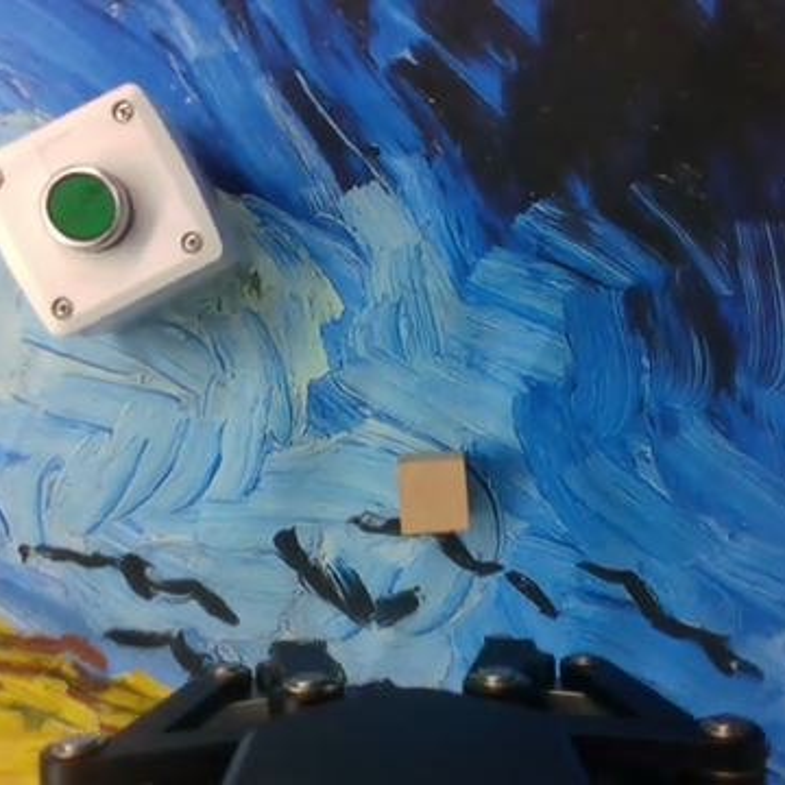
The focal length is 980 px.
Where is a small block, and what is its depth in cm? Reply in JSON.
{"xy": [430, 472], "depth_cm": 40.6}
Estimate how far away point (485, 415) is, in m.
0.431
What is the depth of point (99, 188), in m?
0.341
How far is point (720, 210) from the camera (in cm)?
42.8
